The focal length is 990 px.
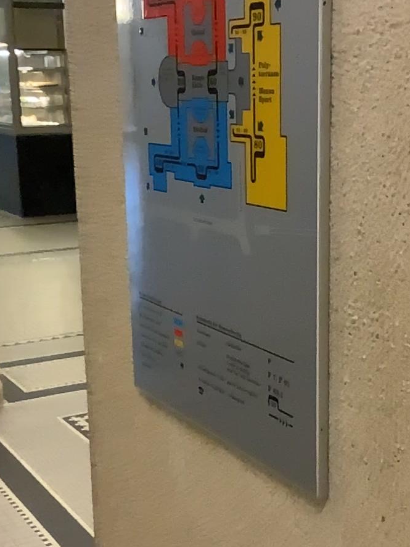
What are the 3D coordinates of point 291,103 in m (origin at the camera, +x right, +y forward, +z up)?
(0.08, 0.89, 0.15)

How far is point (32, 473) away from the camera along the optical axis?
401 centimetres

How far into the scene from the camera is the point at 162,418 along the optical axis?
124cm

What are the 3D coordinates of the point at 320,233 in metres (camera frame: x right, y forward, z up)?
(0.10, 0.89, 0.04)

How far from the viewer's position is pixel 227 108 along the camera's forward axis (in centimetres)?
100

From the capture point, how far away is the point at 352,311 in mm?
864

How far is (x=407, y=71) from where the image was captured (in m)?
0.77

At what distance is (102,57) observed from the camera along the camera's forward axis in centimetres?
132

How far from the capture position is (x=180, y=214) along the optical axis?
111 centimetres

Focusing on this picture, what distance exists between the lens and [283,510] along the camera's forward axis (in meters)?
1.01

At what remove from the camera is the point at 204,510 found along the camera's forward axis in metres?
1.17

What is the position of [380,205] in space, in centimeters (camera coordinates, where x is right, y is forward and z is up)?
(14, 81, 6)
